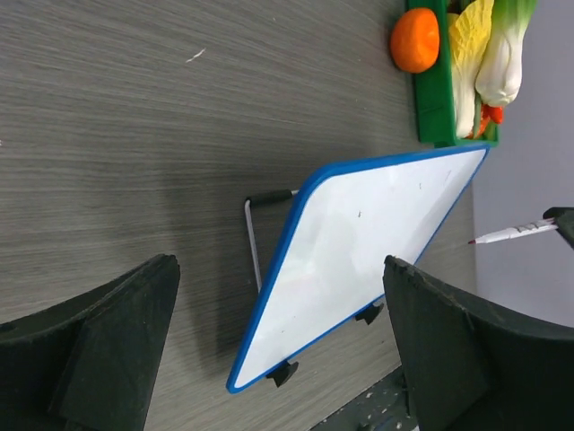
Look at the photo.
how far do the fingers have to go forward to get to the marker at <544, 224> 0.115 m
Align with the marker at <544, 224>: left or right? Right
